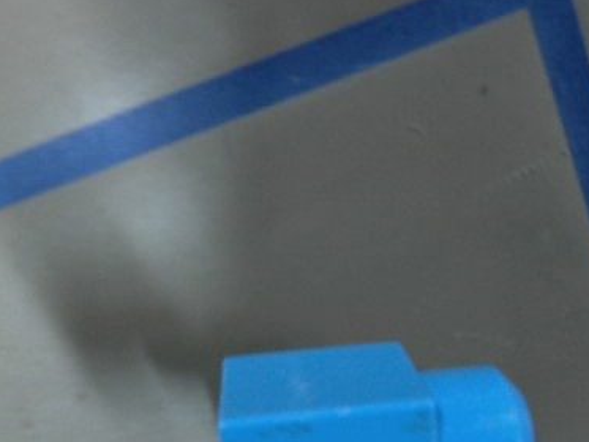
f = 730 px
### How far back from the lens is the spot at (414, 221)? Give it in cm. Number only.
17.7

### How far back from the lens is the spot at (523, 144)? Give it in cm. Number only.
17.4

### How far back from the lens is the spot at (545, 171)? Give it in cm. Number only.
17.5

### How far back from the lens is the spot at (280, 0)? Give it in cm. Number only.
16.8

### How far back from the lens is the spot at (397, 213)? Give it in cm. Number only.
17.7

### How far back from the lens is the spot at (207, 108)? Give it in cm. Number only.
17.3

